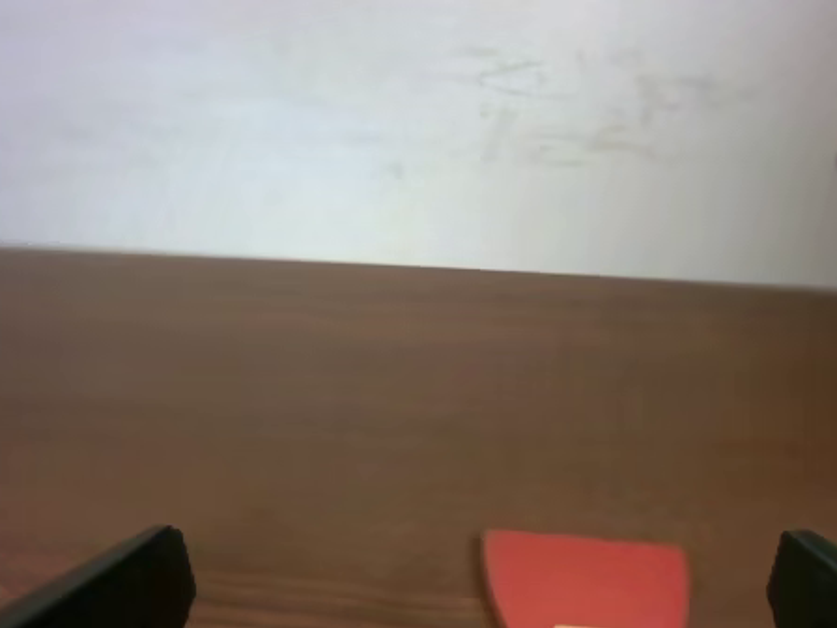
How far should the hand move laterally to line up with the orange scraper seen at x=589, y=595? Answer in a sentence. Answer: The sideways correction needed to align the end effector with the orange scraper seen at x=589, y=595 is 51 mm right.
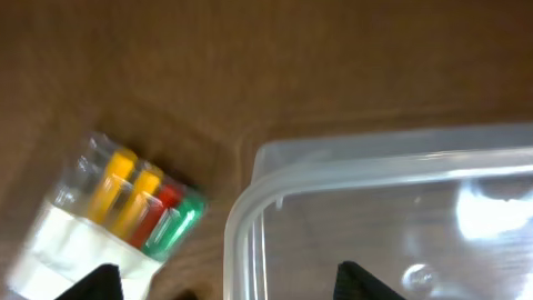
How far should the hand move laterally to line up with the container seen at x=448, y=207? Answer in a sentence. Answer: The sideways correction needed to align the end effector with the container seen at x=448, y=207 is 114 mm right.
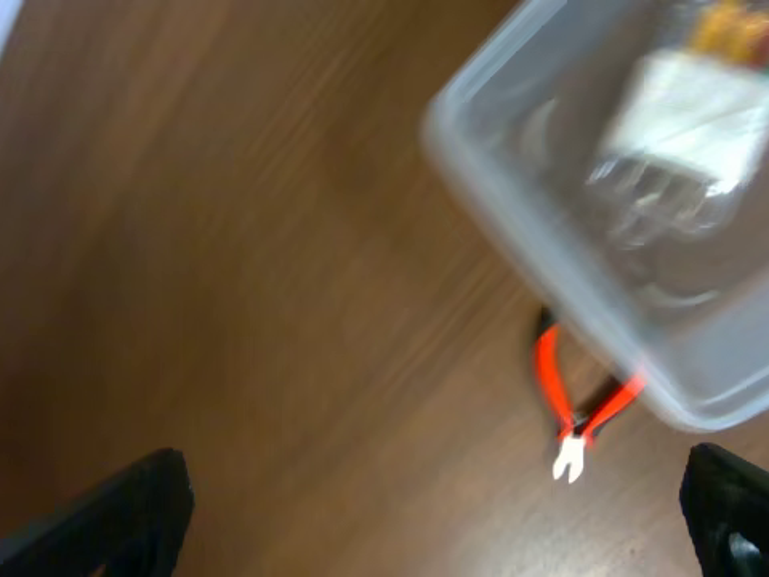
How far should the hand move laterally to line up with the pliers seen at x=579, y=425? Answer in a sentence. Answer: The sideways correction needed to align the end effector with the pliers seen at x=579, y=425 is 89 mm right.
